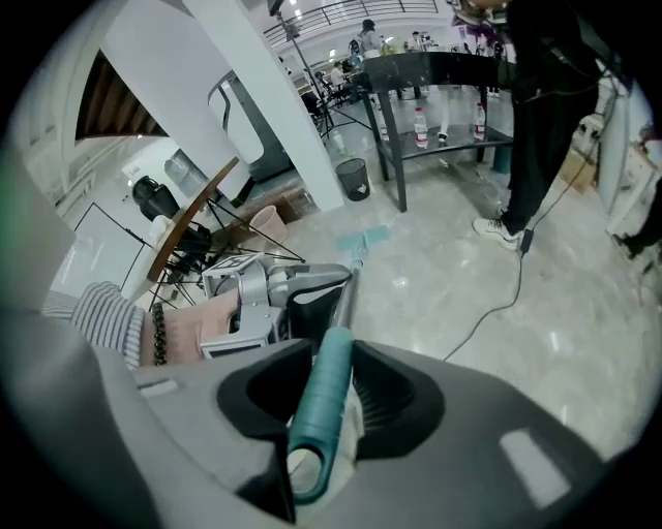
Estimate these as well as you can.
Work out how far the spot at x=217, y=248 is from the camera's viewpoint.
1.618 meters.
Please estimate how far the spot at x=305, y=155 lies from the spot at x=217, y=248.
1.484 meters.
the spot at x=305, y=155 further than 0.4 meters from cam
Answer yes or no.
Yes.
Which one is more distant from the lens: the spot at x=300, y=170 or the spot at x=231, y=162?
The spot at x=300, y=170.
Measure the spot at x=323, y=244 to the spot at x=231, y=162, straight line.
0.746 meters.
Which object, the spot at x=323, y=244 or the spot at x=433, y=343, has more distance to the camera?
The spot at x=323, y=244.
